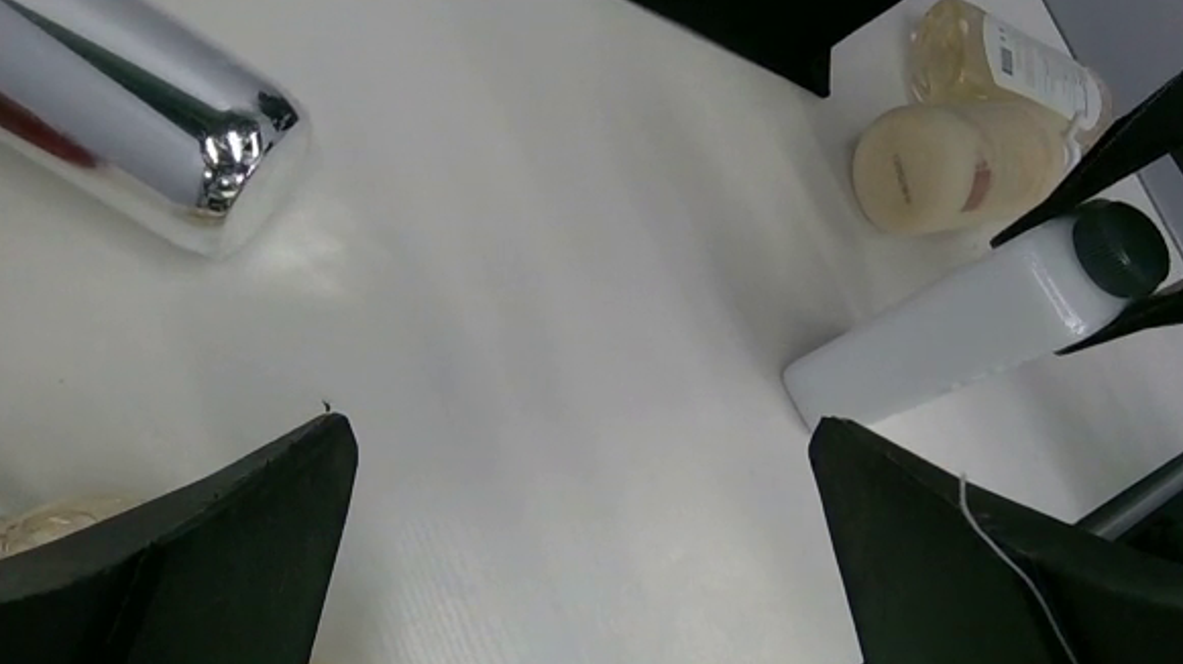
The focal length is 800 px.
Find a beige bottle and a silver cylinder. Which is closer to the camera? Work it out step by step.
Beige bottle: pixel (968, 58), depth ≈ 54.1 cm
Silver cylinder: pixel (62, 64), depth ≈ 27.0 cm
Depths: 27.0 < 54.1
Closer: silver cylinder
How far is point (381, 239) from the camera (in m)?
0.364
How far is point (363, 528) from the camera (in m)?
0.320
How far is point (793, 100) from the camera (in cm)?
51.2
